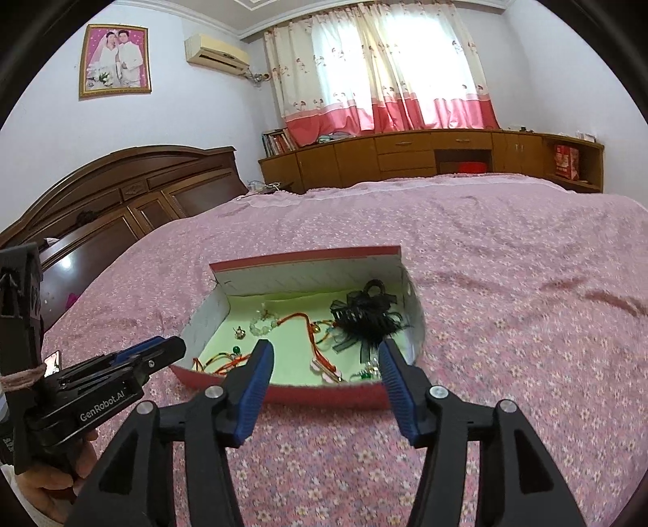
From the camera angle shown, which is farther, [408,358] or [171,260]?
[171,260]

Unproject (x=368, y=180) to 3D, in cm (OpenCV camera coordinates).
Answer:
(39.6, -91.0, 209.3)

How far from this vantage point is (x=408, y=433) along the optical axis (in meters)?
0.068

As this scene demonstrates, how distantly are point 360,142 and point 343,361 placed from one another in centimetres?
216.7

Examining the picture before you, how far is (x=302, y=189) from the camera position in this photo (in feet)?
7.441

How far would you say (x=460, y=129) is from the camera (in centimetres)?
165.0

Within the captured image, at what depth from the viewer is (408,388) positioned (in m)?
0.080

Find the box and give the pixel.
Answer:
(324,395)

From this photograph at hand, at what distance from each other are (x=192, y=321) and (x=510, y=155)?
8.177ft

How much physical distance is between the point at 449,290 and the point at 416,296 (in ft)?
0.310

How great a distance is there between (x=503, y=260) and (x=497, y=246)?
4.4 cm

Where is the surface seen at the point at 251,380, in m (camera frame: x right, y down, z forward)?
(-0.028, 0.037, 0.086)

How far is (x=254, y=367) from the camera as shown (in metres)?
0.092

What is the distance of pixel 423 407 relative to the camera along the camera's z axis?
70mm

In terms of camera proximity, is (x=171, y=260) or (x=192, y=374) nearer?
(x=192, y=374)

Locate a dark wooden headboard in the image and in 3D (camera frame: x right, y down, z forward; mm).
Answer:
[122, 195], at (-1027, -438, 891)

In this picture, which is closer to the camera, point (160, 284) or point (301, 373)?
point (301, 373)

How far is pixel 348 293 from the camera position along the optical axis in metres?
0.308

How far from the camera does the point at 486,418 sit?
6.1cm
